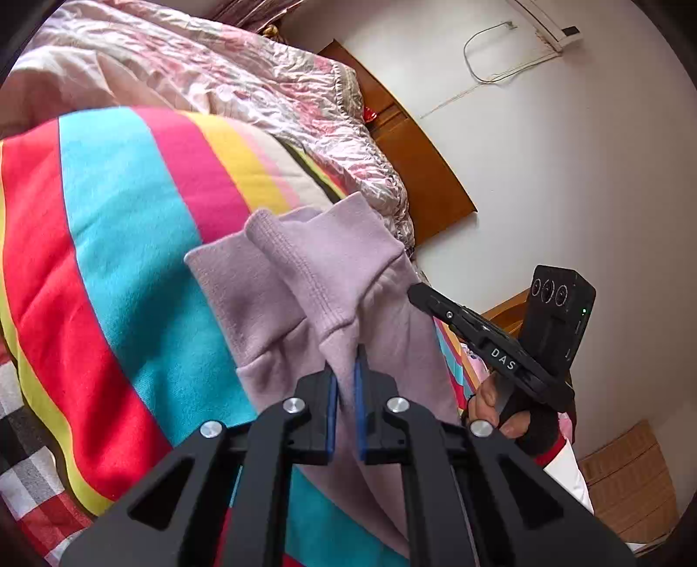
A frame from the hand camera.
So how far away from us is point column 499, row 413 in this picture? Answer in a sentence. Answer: By my estimate, point column 499, row 413 is 20.3 cm from the camera.
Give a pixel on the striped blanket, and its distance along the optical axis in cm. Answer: column 131, row 244, 9.6 cm
